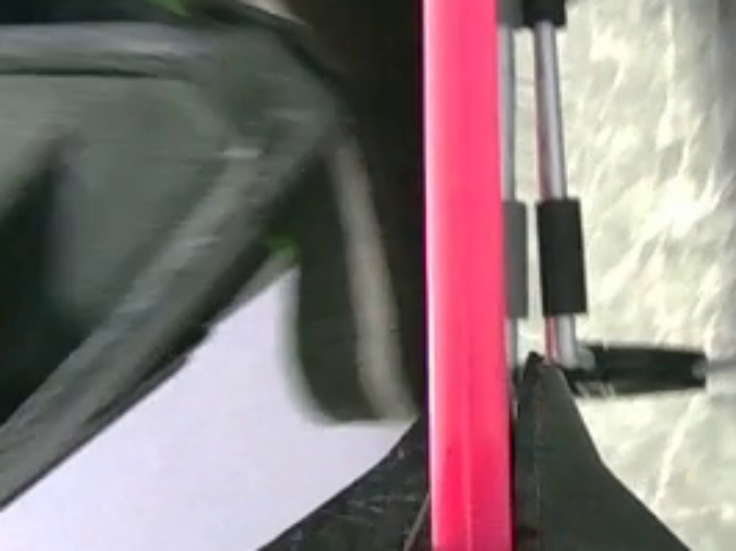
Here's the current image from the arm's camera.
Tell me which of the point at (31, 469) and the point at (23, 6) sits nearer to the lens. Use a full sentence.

Of the point at (23, 6) and the point at (31, 469), the one nearer the lens is the point at (31, 469).

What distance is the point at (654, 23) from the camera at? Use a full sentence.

Looking through the camera, the point at (654, 23) is about 16.2 inches away.

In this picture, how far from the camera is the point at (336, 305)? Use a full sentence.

From the viewpoint of this photo, the point at (336, 305) is 5.5 inches away.

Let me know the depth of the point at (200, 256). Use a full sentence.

The range from the camera to the point at (200, 256) is 5.5 inches.

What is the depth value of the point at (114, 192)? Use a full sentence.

From the viewpoint of this photo, the point at (114, 192) is 5.6 inches away.

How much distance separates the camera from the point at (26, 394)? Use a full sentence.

From the viewpoint of this photo, the point at (26, 394) is 6.2 inches away.

